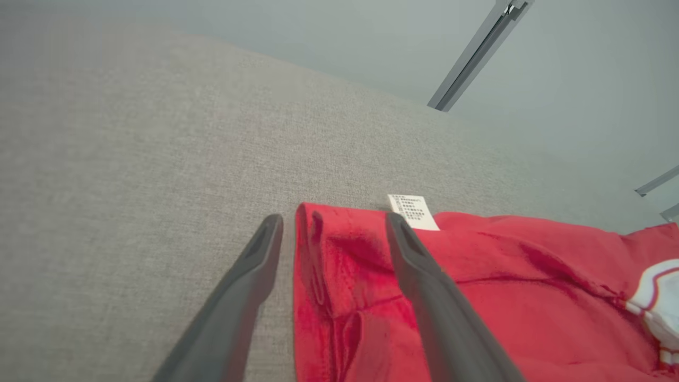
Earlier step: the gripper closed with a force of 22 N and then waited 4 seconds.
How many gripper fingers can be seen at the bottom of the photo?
Two gripper fingers can be seen.

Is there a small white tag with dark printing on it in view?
Yes, there is a small white tag with dark printing on it.

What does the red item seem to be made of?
It seems to be made of soft fabric.

For this image, determine the depth of the metal strut at [477, 53].
22.3 in.

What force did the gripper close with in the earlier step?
22 N

